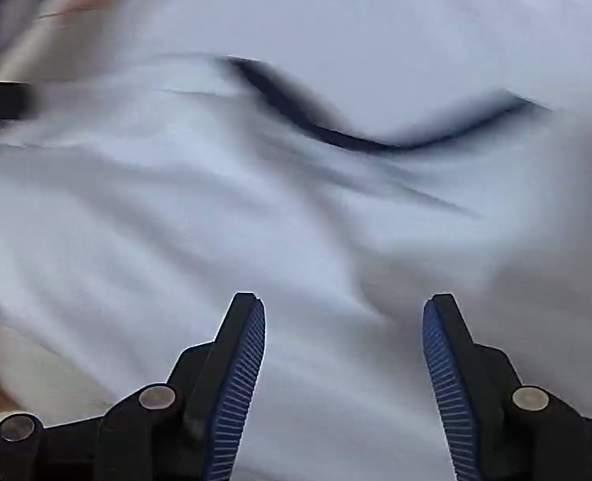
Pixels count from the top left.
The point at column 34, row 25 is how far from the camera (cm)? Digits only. 30.6
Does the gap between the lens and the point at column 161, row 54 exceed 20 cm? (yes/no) Yes
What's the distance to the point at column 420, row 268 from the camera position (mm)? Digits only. 192
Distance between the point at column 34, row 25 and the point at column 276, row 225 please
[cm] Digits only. 26.6
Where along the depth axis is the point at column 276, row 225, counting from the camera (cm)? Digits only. 21.3
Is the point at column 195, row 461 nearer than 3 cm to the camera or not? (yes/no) No
